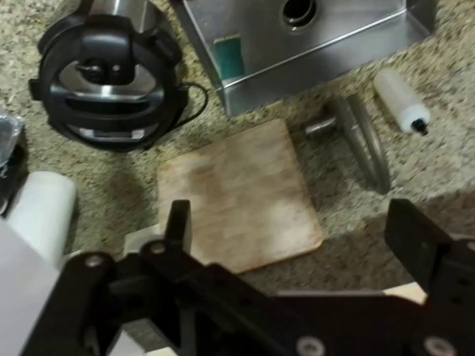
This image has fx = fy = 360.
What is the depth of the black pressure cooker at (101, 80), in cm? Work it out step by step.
Actual size ≈ 23.9 cm
Endpoints: (47, 115), (172, 37)
Size in pixels = √((172 − 47)² + (115 − 37)²) = 147 px
Distance from the camera = focal length × actual size ÷ size in pixels = 360 × 23.9 ÷ 147 = 58.5 cm
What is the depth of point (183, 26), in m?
0.79
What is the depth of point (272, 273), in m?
0.79
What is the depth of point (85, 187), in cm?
109.4
